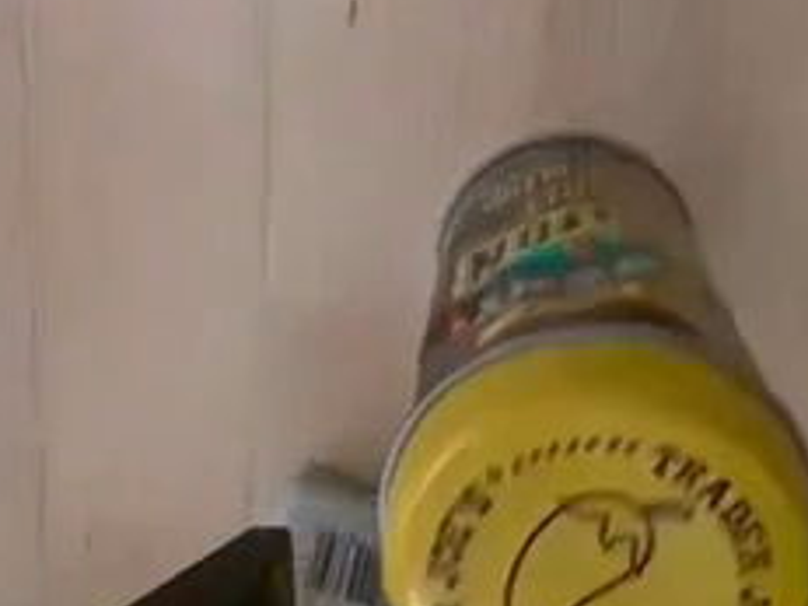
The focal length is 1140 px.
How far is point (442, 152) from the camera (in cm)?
21.5
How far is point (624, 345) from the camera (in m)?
0.12
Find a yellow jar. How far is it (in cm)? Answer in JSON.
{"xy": [596, 523], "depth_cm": 12.2}
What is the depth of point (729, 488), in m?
0.12
